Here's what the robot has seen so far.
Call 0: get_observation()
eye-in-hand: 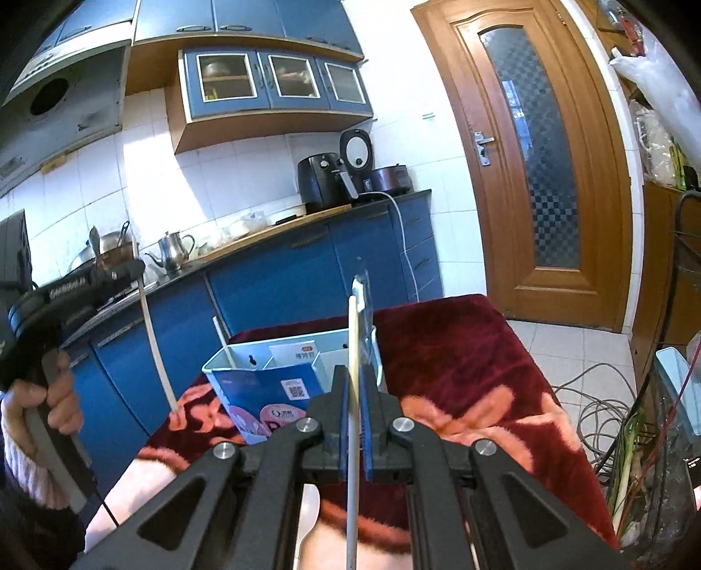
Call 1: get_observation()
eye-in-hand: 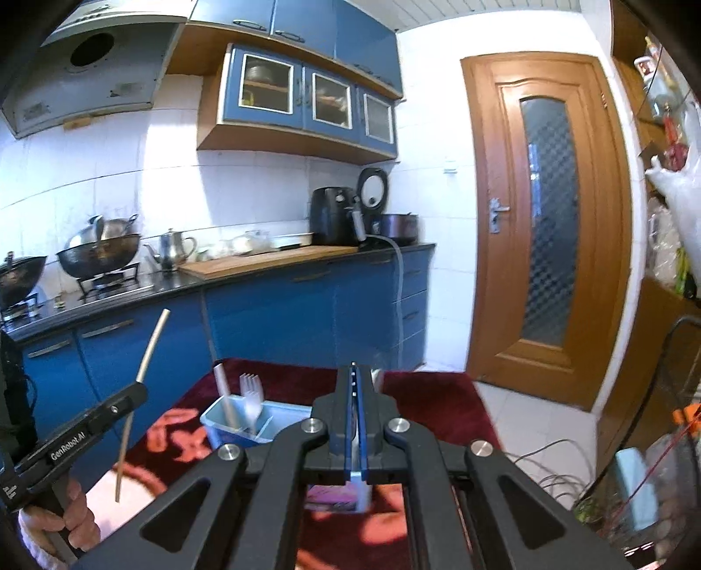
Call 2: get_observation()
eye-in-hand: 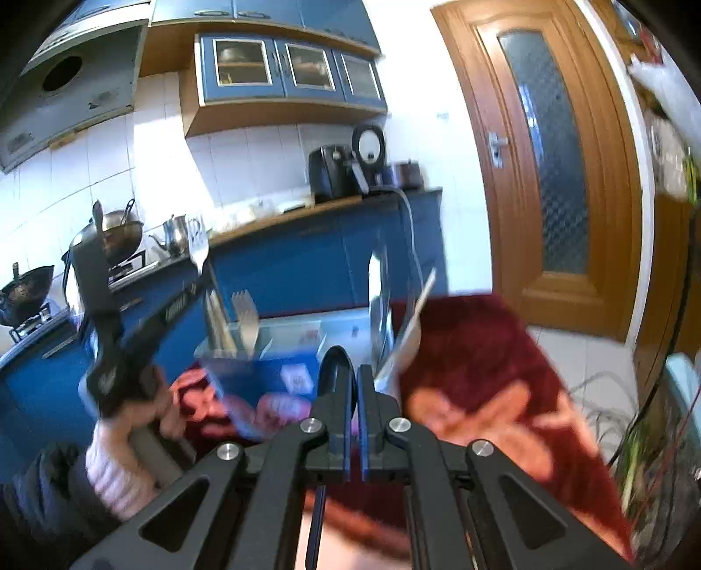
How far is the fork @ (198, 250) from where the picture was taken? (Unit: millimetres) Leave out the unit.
265
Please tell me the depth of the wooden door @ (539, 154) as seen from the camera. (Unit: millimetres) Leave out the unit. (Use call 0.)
876
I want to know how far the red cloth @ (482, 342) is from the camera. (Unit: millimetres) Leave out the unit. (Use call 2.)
333
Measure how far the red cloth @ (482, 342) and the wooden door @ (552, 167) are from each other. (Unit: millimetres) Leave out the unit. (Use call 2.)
1152
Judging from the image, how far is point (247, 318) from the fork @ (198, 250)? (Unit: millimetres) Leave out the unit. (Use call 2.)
98
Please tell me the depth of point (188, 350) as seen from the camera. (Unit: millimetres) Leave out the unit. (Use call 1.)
623
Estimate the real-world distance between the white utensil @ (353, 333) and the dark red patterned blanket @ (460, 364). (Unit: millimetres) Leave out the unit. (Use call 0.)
250
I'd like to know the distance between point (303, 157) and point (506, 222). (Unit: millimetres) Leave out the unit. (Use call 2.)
1136
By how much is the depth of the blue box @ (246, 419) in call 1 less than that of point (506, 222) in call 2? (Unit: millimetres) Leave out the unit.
853
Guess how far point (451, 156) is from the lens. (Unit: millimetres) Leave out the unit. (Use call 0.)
1201
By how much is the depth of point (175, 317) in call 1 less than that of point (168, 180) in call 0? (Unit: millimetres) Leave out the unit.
315
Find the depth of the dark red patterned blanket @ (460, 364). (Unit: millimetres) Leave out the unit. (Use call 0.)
330
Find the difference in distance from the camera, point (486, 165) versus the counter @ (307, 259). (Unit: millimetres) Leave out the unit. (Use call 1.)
266
